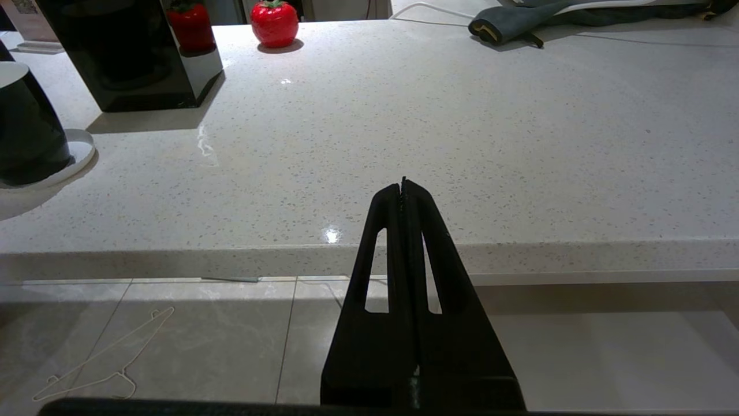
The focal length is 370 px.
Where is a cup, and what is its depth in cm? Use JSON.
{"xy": [34, 151], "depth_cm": 35.2}
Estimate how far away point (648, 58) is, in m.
0.486
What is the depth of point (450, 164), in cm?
35.0
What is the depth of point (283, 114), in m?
0.434
